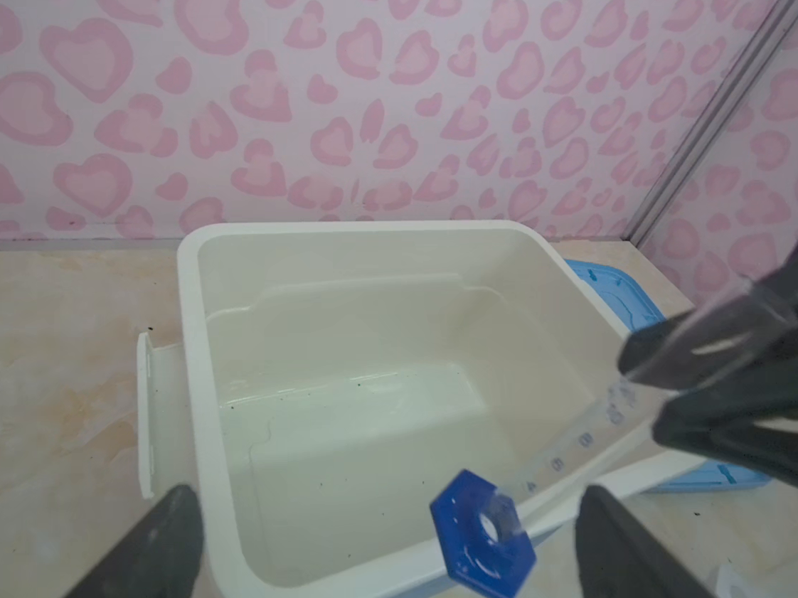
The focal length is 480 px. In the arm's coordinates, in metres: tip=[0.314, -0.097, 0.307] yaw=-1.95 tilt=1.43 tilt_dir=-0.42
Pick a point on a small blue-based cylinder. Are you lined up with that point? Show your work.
Small blue-based cylinder: at (560, 463)
Where the gripper would land if lowered vertically: below the image
Error right in the image ≈ 0.066 m
Error up in the image ≈ 0.035 m
Image right, in the arm's axes = (cos(yaw), sin(yaw)) = (cos(-1.95), sin(-1.95)) = (-0.370, -0.929)
Image up, in the arm's axes = (-sin(yaw), cos(yaw)) = (0.929, -0.370)
Move = error right × image right + error up × image up = 0.066 × (-0.370, -0.929) + 0.035 × (0.929, -0.370) = (0.008, -0.074) m
Goal = tip + move = (0.314, -0.097) + (0.008, -0.074) = (0.322, -0.171) m
Length of the move = √(0.008² + (-0.074)²) = 0.074 m
Lined up (within 0.02 m)? 0.074 ≥ 0.02, so no
